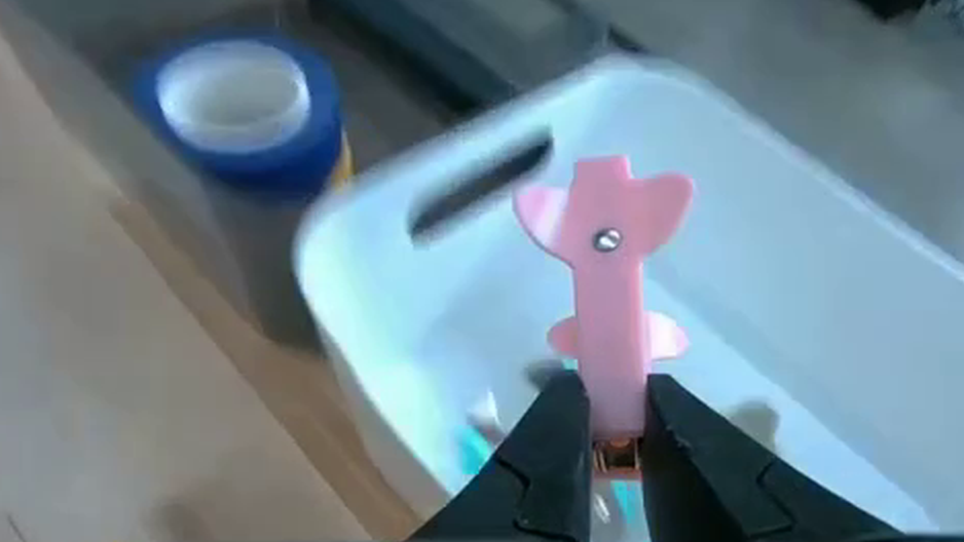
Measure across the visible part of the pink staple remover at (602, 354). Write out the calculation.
True size ≈ 5.2 cm
Edges: (602, 157), (602, 477)
Size in the image = 477 − 157 = 320 px
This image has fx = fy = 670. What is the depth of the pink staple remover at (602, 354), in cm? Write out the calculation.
Distance from the camera = focal length × true size / size in the image = 670 × 5.2 / 320 = 10.9 cm
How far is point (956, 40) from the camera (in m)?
2.443
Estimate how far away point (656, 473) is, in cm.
8.5
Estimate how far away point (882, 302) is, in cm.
20.0
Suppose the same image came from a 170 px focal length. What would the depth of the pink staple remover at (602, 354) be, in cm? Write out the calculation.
Distance from the camera = focal length × true size / size in the image = 170 × 5.2 / 320 = 2.8 cm
